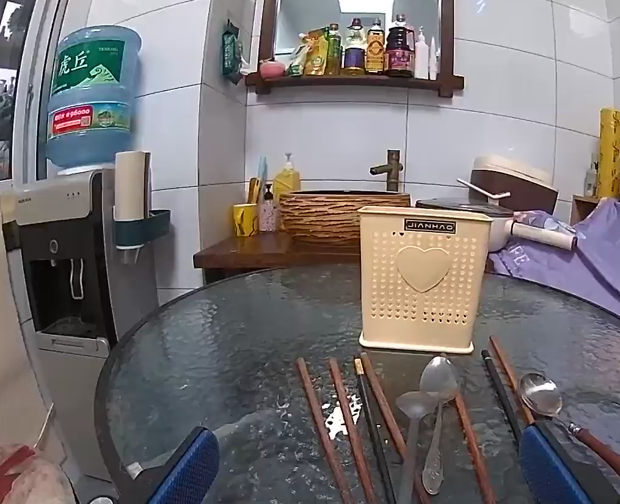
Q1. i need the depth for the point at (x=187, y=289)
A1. 1.092 metres, roughly.

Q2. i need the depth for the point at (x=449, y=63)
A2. 1.189 metres, roughly.

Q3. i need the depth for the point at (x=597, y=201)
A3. 1.059 metres, roughly.

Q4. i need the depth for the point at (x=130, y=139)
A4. 0.982 metres, roughly.

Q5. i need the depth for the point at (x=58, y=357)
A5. 0.872 metres, roughly.

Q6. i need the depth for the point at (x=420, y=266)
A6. 0.382 metres, roughly.

